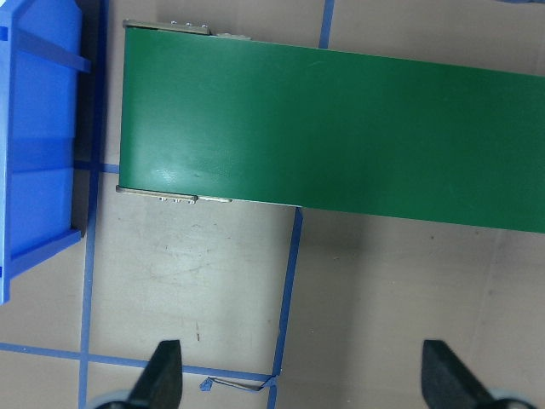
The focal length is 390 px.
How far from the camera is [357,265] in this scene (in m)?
0.47

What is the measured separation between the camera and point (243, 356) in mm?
491

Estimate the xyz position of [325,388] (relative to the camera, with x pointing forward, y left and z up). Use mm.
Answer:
(499, -64, -231)

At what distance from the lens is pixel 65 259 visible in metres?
0.47

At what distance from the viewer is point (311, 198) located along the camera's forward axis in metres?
0.39

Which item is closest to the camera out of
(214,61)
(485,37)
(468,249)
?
(214,61)

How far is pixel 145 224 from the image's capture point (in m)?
0.46

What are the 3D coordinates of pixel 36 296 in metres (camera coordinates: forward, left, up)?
(0.476, 0.288, -0.110)

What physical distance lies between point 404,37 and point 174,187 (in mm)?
293

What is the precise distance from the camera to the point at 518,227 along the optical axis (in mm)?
393

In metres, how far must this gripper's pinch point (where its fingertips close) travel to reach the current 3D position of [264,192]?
0.24

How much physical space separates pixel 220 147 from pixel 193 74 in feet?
0.23

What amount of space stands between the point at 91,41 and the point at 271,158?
0.24m

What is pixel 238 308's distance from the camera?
480 mm

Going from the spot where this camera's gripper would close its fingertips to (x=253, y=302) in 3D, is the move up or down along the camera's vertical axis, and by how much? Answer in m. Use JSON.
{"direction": "down", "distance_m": 0.060}

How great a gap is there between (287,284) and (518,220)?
255mm

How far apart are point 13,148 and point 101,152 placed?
120mm

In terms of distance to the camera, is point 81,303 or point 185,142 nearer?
point 185,142

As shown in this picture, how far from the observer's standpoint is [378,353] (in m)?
0.49

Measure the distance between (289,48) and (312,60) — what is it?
0.02 metres

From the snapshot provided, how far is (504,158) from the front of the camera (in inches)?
15.17

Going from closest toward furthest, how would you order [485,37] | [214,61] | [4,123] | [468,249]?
1. [4,123]
2. [214,61]
3. [485,37]
4. [468,249]

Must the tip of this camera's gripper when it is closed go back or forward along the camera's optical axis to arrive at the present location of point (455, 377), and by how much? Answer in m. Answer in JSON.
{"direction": "back", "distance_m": 0.042}

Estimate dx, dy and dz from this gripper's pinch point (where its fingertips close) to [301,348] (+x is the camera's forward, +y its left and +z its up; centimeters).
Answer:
(32.9, -2.1, -11.9)

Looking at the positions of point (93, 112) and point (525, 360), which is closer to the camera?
point (93, 112)

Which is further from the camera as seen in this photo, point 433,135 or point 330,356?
point 330,356

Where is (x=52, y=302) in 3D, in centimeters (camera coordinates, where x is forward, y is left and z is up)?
(47.7, 26.9, -11.6)
